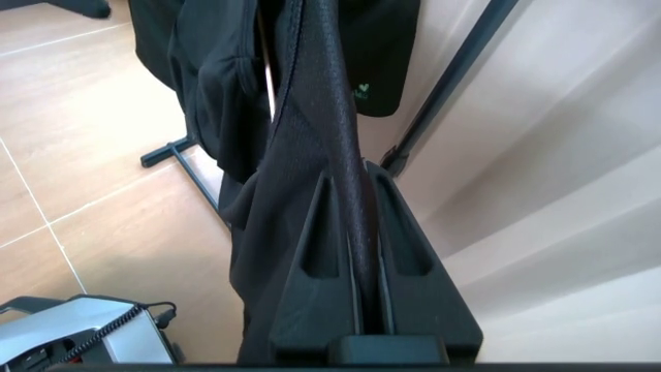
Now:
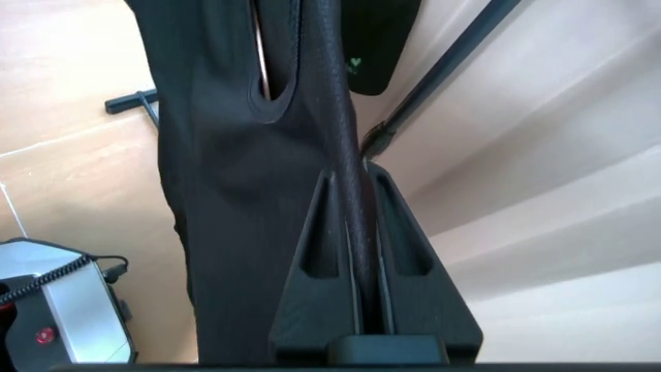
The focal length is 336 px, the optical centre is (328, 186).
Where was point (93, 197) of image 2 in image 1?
[139, 248]
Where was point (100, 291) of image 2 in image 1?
[154, 337]
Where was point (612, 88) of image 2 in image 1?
[631, 72]
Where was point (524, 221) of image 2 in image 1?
[562, 220]
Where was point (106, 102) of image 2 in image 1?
[142, 158]
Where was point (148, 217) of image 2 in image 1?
[189, 259]
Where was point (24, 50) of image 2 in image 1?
[68, 122]
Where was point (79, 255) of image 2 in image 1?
[131, 305]
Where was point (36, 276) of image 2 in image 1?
[97, 329]
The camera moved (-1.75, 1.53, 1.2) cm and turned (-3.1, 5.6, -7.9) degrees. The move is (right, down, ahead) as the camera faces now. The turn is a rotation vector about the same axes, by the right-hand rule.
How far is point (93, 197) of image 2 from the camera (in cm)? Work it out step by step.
Same point in image 1: (139, 248)
Lens distortion: small
Corrected for the turn = (139, 248) rotated by (3.1, -5.6, 7.9) degrees = (89, 202)
Shift in y = 202 - 197 = 5 px, too small to triangulate
Estimated depth ≈ 104.1 cm
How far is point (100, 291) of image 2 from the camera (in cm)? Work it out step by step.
Same point in image 1: (154, 337)
Lens distortion: small
Corrected for the turn = (154, 337) rotated by (3.1, -5.6, 7.9) degrees = (95, 296)
Shift in x = 95 - 100 = -5 px, too small to triangulate
Estimated depth ≈ 75.0 cm
